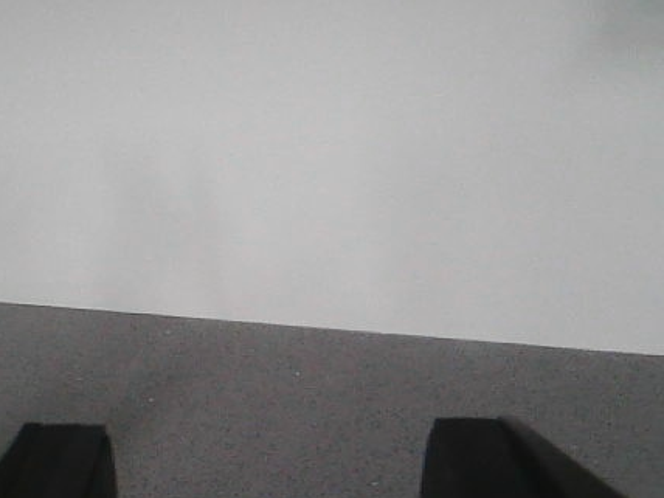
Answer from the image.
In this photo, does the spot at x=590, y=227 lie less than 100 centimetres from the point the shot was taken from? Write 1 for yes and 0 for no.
1
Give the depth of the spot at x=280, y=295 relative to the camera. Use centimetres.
Roughly 80.5 centimetres from the viewpoint.
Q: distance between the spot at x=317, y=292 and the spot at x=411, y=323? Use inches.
About 4.0 inches, straight-line.
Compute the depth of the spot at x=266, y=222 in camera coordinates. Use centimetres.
Estimated at 77.3 centimetres.
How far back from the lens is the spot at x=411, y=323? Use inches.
30.0 inches.
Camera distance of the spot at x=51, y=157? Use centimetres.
About 83.5 centimetres.
